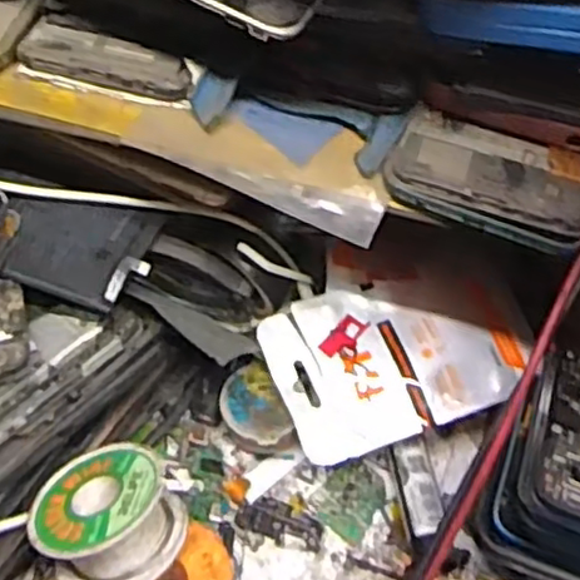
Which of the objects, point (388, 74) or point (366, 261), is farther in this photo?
point (366, 261)

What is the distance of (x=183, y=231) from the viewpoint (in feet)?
1.200

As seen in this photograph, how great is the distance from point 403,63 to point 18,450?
0.220 metres

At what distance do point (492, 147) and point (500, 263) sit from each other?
10.9 centimetres

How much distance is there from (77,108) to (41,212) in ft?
0.212

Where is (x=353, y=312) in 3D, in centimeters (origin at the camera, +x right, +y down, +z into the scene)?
(3.0, 1.0, 36.6)

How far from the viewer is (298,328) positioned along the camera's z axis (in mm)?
363

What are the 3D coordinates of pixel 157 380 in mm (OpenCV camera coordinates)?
(-62, 42, 370)

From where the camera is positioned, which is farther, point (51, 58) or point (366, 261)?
point (366, 261)

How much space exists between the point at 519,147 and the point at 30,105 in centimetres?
19.0

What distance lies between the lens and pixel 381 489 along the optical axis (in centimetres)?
36.7

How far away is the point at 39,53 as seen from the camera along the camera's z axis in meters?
0.300

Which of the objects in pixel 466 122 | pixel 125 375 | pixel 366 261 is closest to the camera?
pixel 466 122

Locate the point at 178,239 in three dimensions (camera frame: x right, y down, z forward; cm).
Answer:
(-5.1, -2.3, 35.6)

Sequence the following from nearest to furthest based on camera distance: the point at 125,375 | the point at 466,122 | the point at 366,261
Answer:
the point at 466,122 → the point at 125,375 → the point at 366,261

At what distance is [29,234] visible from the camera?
33.8cm

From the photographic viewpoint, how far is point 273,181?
28.1 cm

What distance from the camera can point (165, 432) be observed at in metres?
0.371

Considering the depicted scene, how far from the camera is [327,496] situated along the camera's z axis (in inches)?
14.21

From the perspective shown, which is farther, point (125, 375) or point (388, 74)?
point (125, 375)

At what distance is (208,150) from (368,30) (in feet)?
0.247

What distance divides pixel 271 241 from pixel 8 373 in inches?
5.15

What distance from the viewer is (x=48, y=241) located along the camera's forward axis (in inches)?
13.31
